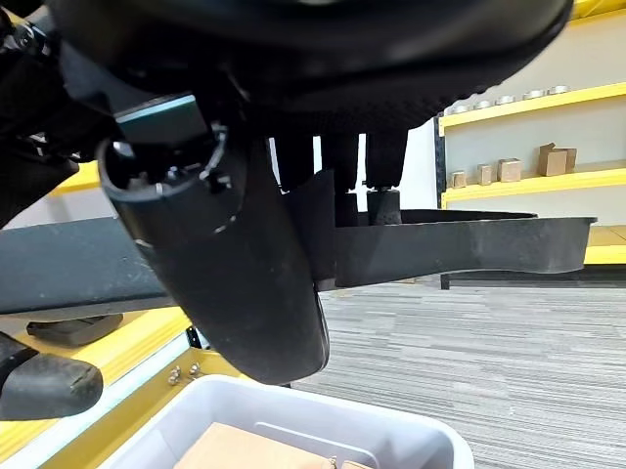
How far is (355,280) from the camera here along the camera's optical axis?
0.093m

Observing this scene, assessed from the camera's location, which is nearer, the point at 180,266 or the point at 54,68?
the point at 180,266

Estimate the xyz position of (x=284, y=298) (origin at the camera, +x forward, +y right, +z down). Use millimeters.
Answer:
(78, -7, 14)

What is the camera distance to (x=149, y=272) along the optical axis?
92 millimetres

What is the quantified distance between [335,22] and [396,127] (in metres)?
0.036

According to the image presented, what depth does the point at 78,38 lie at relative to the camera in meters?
0.043

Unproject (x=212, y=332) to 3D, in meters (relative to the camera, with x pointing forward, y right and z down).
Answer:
(0.082, -0.027, 0.025)

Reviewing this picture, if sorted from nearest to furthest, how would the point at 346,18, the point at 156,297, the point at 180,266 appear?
1. the point at 346,18
2. the point at 180,266
3. the point at 156,297

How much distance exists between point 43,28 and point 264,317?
11.6cm

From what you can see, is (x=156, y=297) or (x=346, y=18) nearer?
(x=346, y=18)

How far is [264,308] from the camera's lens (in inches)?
3.03

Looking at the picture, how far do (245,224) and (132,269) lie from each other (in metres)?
0.054

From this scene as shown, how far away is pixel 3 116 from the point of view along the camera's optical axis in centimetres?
10.4

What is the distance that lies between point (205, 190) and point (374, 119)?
0.133 feet

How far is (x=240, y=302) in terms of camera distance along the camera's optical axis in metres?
0.074

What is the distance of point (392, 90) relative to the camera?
0.172 feet

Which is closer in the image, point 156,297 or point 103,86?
point 103,86

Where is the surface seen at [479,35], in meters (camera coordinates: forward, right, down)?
(0.042, 0.024, -0.030)

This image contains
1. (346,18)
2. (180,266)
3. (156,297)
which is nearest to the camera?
(346,18)

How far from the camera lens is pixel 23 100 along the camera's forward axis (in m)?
0.103

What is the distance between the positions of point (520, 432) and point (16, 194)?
49.80 inches

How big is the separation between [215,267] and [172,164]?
0.074 feet

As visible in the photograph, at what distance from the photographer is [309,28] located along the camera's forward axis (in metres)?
0.042
